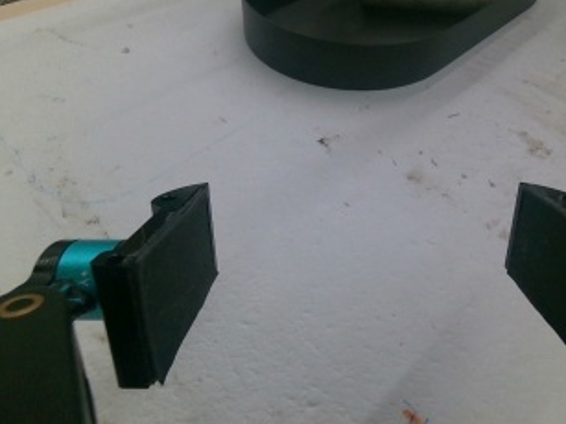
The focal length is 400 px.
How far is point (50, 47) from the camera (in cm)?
26.2
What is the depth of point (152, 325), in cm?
7.3
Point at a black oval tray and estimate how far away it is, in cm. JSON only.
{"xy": [341, 45], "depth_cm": 22.3}
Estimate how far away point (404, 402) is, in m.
0.13
